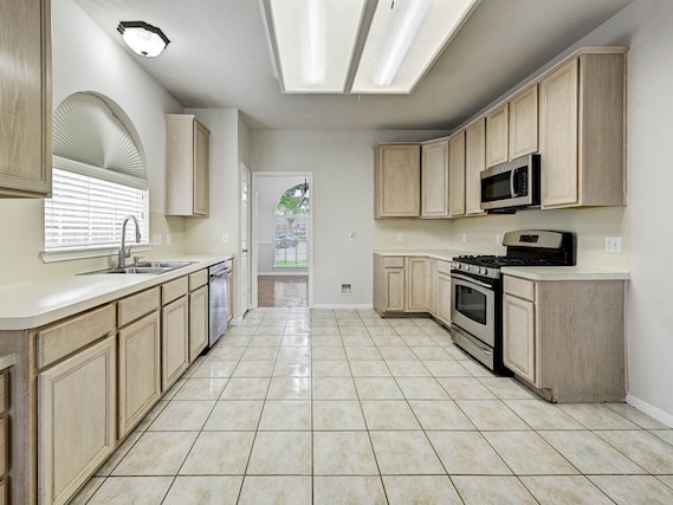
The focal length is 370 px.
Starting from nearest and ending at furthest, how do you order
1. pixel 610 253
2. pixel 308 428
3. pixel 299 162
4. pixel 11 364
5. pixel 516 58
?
1. pixel 11 364
2. pixel 308 428
3. pixel 610 253
4. pixel 516 58
5. pixel 299 162

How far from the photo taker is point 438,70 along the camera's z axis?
11.5 ft

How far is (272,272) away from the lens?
36.2 feet

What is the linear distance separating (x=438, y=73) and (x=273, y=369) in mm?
3110

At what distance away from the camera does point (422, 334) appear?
4328mm

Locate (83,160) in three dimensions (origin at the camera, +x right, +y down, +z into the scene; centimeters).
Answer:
(-180, -65, 264)

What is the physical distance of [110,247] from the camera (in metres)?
2.96

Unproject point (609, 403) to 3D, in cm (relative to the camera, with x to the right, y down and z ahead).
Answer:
(185, 102, 256)

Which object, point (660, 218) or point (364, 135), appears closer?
point (660, 218)

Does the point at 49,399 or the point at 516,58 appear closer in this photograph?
the point at 49,399

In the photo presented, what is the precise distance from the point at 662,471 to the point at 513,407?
79 centimetres

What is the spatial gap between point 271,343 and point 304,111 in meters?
2.82

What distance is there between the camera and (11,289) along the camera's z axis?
1.88 metres

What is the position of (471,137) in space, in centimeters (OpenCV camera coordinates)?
(155, -132, 433)

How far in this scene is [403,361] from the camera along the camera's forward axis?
3.40 m

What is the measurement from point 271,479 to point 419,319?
3562mm

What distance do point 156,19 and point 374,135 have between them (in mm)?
3479

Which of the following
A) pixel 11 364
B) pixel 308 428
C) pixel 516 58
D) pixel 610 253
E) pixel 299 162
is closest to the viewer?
pixel 11 364

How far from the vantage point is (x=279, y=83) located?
3.63 metres

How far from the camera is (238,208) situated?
4.64 metres

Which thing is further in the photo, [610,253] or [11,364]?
[610,253]

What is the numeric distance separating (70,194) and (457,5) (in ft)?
9.19

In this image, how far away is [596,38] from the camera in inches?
111
